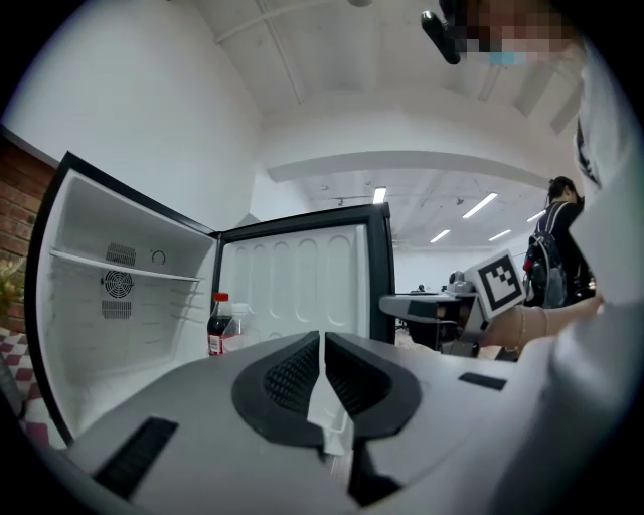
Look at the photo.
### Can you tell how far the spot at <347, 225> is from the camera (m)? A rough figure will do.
0.23

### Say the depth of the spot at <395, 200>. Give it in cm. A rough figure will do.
344

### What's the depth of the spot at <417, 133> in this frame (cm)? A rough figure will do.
101

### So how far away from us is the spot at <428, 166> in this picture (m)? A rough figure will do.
1.13

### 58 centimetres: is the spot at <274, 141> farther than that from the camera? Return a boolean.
True

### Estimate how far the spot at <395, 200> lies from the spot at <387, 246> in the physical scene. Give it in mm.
3910

